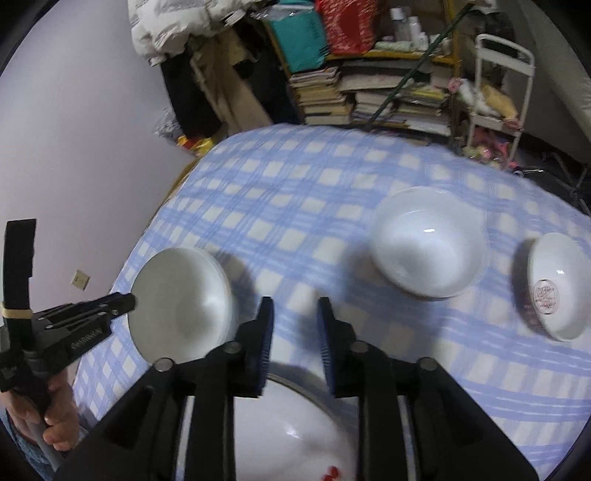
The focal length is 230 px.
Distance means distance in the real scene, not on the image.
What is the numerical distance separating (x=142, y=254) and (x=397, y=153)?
1.575 feet

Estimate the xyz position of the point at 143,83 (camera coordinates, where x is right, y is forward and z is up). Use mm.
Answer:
(-744, 715, 798)

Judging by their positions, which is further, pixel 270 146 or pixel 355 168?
pixel 270 146

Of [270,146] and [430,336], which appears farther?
[270,146]

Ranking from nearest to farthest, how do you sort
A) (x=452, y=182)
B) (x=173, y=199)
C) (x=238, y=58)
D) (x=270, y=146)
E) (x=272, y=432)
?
1. (x=272, y=432)
2. (x=452, y=182)
3. (x=270, y=146)
4. (x=173, y=199)
5. (x=238, y=58)

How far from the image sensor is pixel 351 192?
27.5 cm

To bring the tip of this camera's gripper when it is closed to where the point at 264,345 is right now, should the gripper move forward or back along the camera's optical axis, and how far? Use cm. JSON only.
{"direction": "back", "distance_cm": 4.8}

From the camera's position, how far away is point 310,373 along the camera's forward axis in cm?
19.0

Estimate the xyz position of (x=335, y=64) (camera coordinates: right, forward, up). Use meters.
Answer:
(0.164, 0.697, 0.731)

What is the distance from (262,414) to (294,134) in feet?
1.414

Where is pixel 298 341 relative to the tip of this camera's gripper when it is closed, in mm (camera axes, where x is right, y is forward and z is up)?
(2, 78, -56)

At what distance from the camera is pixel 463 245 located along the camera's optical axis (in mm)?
179

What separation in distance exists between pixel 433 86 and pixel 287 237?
0.891 meters

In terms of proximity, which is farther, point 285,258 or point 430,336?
point 285,258

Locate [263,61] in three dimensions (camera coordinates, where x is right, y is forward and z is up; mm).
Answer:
(-140, 776, 826)

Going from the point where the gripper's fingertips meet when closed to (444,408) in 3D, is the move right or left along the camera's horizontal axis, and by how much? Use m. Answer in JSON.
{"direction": "right", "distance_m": 0.043}

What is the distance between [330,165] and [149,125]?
106.0cm

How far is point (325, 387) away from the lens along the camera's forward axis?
179mm

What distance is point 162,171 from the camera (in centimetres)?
102.4

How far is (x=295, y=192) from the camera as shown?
0.307 m

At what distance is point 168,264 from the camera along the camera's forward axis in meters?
0.237

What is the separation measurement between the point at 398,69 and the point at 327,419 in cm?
101.0

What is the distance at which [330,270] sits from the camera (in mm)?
228

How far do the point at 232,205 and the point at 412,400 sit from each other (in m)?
0.333

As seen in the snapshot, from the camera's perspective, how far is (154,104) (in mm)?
820

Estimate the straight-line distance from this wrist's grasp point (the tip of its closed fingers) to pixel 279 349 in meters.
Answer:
0.104

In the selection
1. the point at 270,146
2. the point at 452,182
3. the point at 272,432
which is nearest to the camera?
the point at 272,432
